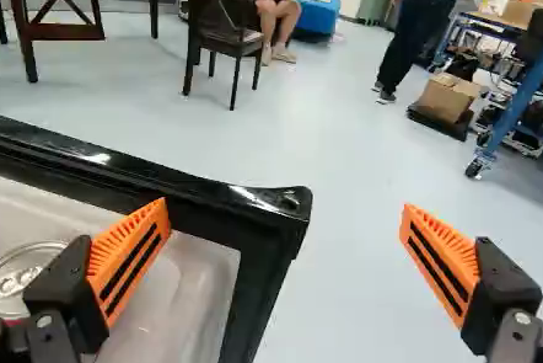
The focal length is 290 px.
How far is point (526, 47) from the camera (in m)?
3.151
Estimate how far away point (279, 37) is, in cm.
313.4
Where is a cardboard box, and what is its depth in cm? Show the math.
Pixel: (446, 96)
Endpoints: (426, 84), (468, 107)
Size in pixels = sqrt((468 - 426)^2 + (107 - 84)^2) = 48 px
Actual size ≈ 39.9 cm
Distance = focal length * actual size / size in pixels = 290 * 39.9 / 48 = 241.1 cm
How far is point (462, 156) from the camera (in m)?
2.166
